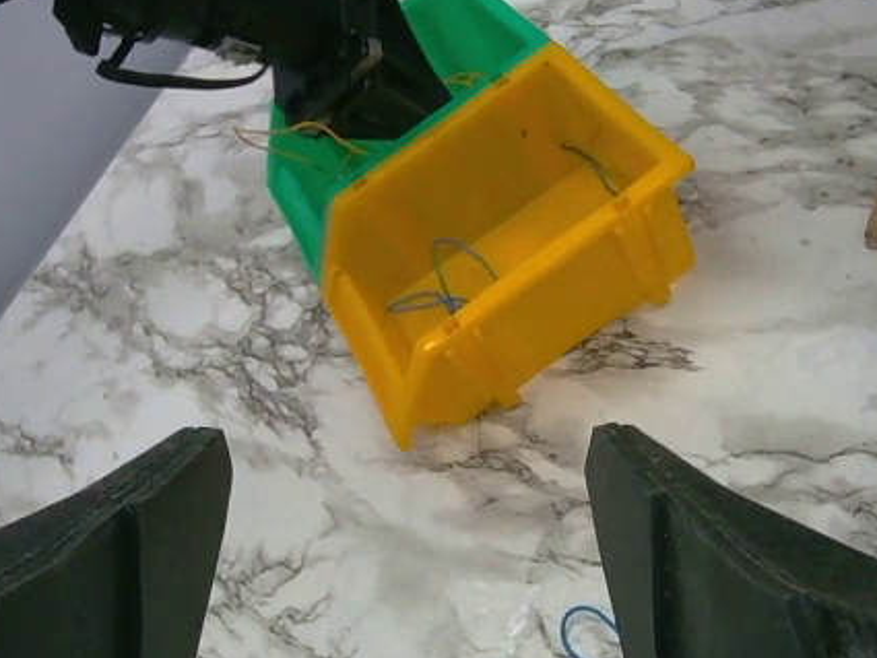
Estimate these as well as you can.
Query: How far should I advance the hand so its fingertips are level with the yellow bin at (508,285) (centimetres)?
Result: Approximately 16 cm
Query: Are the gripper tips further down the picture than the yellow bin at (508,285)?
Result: Yes
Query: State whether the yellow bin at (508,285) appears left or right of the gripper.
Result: Right
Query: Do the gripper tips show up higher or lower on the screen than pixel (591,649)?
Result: Higher
